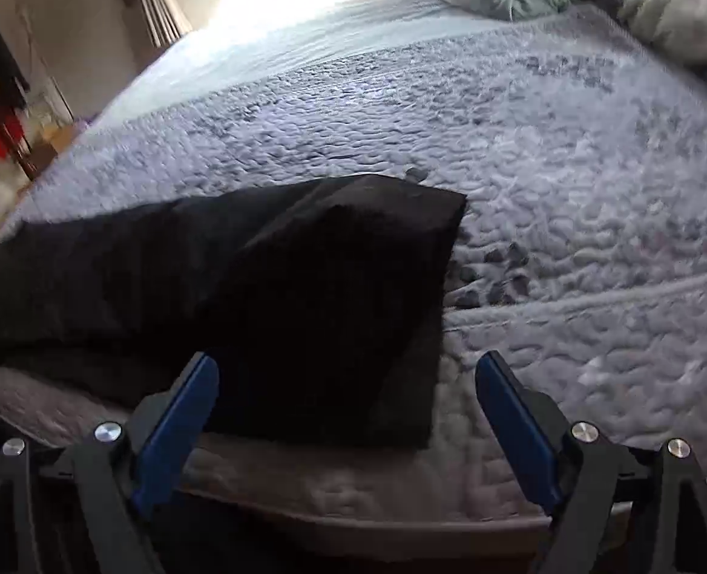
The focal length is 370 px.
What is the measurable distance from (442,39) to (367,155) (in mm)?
446

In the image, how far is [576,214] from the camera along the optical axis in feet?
0.890

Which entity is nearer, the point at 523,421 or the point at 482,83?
the point at 523,421

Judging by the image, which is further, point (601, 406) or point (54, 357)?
point (54, 357)

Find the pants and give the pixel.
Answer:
(283,300)

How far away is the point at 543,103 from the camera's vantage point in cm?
38.0

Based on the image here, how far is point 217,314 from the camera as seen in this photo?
28.0 cm

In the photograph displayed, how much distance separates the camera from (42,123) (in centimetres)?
166.2

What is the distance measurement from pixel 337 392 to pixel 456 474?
90 mm

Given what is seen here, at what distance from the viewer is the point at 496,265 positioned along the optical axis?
27.0 centimetres

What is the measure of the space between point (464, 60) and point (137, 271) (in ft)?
1.871

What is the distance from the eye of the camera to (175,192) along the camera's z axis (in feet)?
1.415

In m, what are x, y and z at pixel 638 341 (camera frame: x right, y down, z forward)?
(0.191, 0.040, 0.194)

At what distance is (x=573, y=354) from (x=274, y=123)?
481 millimetres

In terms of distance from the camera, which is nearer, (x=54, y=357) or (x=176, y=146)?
(x=54, y=357)

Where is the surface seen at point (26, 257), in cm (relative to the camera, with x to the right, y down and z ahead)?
(-49.2, -3.4, 39.9)

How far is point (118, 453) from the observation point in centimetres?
6.5

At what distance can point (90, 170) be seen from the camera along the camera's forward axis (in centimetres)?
59.5
